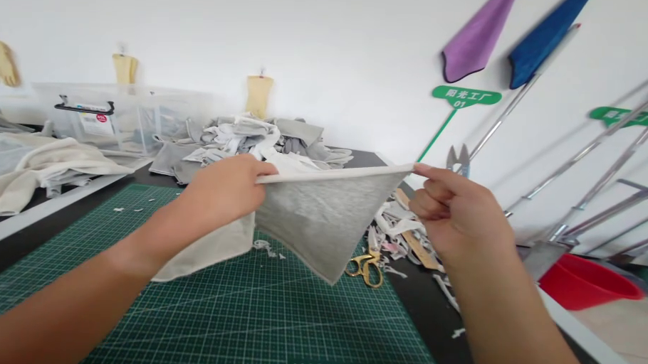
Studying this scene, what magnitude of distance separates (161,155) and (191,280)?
1.786ft

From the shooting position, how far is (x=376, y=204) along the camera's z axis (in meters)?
0.33

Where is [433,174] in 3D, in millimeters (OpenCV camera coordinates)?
(119, -12, 293)

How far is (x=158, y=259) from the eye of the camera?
0.514 ft

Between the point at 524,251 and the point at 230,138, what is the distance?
2.25 metres

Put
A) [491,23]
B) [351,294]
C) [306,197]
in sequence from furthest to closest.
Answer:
1. [491,23]
2. [351,294]
3. [306,197]

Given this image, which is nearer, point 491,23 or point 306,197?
point 306,197

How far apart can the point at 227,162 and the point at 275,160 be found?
0.46 m

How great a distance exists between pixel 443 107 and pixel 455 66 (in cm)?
24.5

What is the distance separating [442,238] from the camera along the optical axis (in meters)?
0.27

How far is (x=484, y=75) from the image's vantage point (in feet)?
3.98

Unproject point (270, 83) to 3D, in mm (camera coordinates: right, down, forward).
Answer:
(-269, -666, 1054)

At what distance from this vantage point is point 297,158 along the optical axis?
73.8 centimetres

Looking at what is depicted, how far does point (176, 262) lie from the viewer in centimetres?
25.5

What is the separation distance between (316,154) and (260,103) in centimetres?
55.8

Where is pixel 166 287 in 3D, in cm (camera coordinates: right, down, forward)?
(-23.7, 21.4, 29.0)

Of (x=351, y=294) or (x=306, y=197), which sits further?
(x=351, y=294)

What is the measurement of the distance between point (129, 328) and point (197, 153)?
0.59 metres

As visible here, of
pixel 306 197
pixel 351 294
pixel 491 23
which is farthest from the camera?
pixel 491 23

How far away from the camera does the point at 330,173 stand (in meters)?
0.29

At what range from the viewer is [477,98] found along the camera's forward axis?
52.16 inches

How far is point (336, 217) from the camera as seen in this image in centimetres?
32.7
